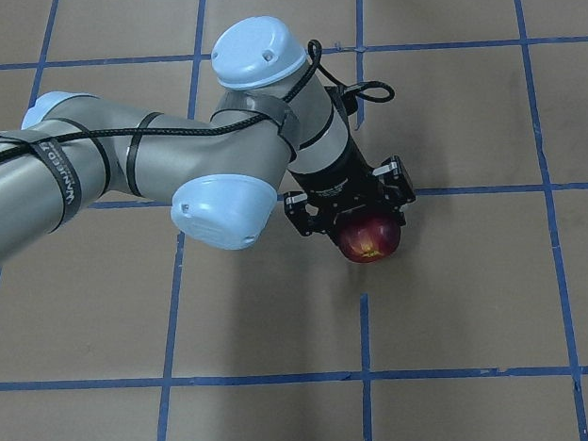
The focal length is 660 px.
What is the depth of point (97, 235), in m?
0.878
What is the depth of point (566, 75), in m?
0.945
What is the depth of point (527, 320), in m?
0.801
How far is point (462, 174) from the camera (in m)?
0.893
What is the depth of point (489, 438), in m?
0.748
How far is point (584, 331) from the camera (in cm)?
79.6
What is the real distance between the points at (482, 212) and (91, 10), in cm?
68.7
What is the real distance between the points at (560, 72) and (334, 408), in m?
0.564
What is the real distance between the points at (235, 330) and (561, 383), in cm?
39.6
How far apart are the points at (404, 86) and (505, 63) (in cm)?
15.0
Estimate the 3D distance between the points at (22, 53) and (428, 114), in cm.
63.1
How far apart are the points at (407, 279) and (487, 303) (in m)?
0.103
